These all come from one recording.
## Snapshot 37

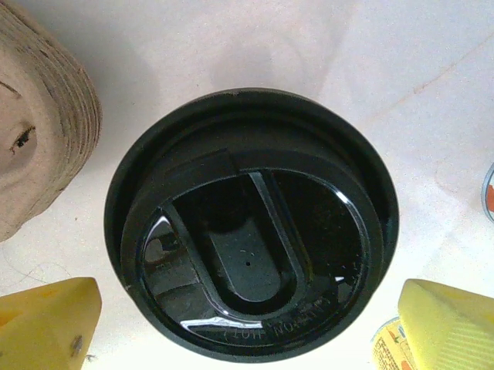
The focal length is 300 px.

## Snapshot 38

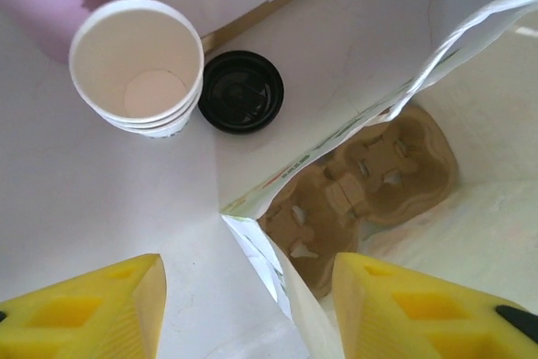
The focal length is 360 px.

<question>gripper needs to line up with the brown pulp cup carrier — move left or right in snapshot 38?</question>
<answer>Right.</answer>
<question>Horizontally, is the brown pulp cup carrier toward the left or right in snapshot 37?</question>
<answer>Left.</answer>
